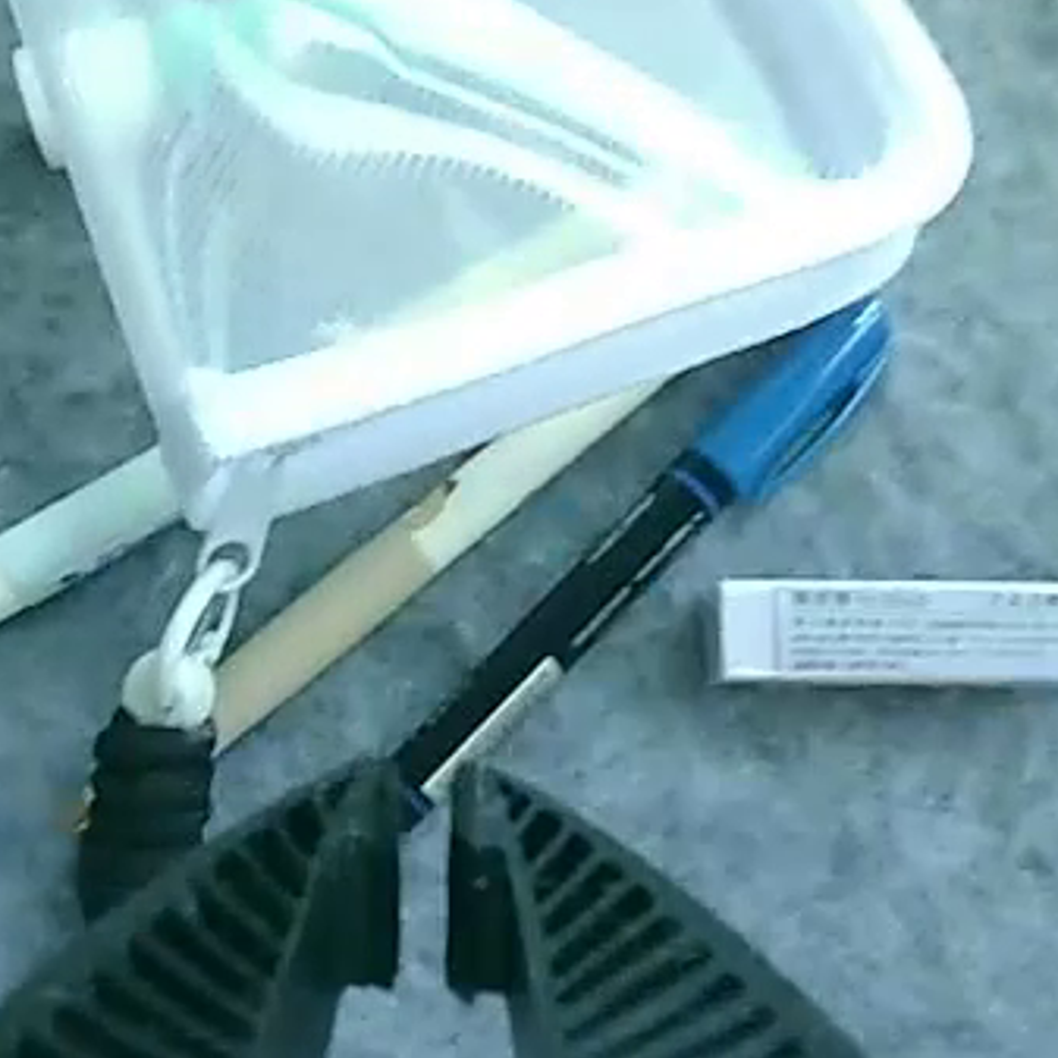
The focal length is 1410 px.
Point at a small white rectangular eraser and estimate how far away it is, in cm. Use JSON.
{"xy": [915, 635], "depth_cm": 20.9}
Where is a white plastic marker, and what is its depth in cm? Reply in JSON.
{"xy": [36, 560], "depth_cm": 21.3}
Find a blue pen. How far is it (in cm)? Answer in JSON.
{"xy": [626, 560], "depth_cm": 21.7}
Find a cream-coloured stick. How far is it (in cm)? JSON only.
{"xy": [368, 579], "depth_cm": 21.5}
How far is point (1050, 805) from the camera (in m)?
0.22
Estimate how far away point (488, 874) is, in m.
0.12
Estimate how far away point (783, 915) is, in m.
0.21
